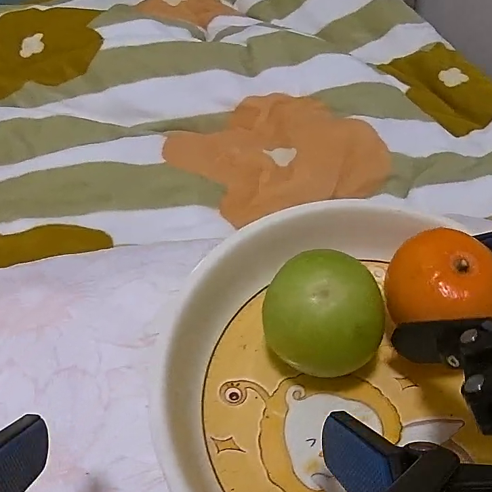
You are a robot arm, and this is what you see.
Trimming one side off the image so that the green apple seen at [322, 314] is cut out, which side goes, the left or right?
Right.
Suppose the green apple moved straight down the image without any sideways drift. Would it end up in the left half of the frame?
No.
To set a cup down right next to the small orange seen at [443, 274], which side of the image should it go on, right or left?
Right.
